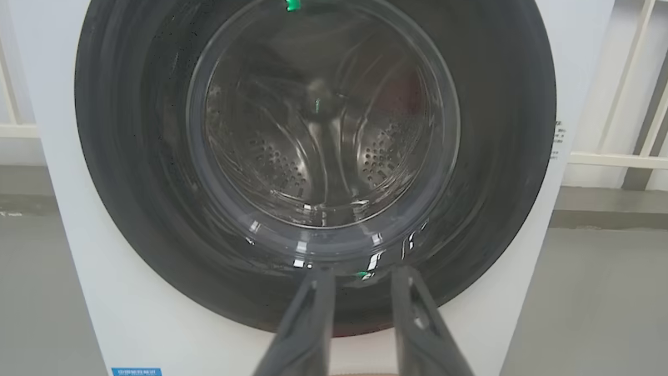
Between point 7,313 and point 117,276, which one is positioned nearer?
point 117,276

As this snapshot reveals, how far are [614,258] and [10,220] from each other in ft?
5.78

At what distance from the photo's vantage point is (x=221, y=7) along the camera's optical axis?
385 millimetres

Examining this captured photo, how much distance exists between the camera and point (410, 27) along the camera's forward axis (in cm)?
40.2

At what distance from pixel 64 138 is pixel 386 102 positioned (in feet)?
1.11

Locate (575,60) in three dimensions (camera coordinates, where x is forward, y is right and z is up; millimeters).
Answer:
(425, 261, 137)

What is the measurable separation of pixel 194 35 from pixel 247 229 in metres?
0.22

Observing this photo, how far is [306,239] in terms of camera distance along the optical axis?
51.8 centimetres

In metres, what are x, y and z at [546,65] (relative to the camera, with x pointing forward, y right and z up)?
(0.379, 0.203, 0.117)

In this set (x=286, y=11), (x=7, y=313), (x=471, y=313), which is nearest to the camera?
(x=286, y=11)

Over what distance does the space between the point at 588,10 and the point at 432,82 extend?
174 millimetres

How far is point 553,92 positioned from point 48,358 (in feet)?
2.94

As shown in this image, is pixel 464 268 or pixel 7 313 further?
pixel 7 313

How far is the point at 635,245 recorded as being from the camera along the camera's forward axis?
3.981 ft

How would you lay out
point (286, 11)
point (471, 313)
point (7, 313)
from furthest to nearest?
point (7, 313) → point (471, 313) → point (286, 11)

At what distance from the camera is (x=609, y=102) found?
1.38 m

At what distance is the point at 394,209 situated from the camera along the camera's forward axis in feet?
1.68

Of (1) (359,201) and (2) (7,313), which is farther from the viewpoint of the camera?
(2) (7,313)

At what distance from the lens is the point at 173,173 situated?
1.460 ft

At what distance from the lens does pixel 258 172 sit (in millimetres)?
499

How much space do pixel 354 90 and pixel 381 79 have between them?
32mm

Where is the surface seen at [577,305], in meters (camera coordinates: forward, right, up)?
(0.910, 0.580, -0.279)

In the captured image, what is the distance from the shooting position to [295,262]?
49.9cm
